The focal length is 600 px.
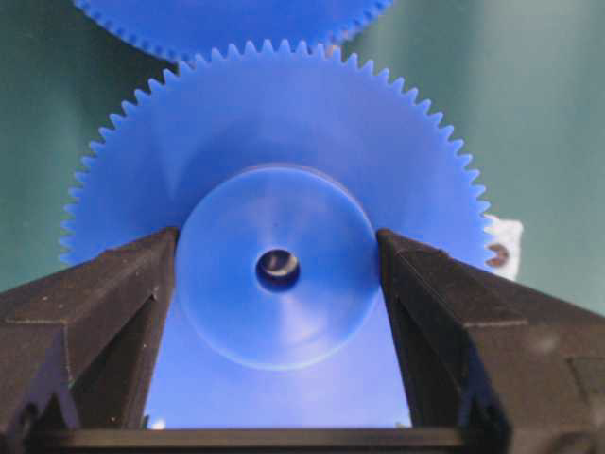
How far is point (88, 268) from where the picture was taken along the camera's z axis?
12.3 centimetres

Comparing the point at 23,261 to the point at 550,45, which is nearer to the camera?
the point at 550,45

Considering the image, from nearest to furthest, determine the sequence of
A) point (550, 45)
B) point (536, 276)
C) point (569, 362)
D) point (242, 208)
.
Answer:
point (569, 362) < point (242, 208) < point (550, 45) < point (536, 276)

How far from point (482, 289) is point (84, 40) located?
189 millimetres

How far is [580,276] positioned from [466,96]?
0.316ft

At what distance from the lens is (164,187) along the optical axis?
158 millimetres

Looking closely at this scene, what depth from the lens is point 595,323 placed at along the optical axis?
0.320 ft

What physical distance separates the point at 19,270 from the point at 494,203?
20.7cm

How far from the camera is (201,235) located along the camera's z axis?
0.15m

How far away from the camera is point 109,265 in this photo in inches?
4.95

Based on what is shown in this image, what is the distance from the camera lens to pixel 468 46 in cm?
23.2

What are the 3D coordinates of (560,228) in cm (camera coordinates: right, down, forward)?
(11.4, 0.2, 25.5)

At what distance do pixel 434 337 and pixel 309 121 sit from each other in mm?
67

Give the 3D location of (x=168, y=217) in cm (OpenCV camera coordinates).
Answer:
(-3.3, -0.2, 16.0)

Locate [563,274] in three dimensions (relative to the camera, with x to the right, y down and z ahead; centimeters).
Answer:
(11.9, 2.3, 26.2)

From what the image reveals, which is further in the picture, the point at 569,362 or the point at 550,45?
the point at 550,45

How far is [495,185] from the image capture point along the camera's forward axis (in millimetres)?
249

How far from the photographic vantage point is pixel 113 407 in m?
0.13

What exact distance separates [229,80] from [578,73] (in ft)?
0.51

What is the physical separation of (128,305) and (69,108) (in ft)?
0.47

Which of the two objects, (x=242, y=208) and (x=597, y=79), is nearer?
(x=242, y=208)

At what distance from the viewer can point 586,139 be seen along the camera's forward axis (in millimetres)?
243

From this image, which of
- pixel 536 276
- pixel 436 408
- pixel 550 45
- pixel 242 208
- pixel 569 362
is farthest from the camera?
pixel 536 276
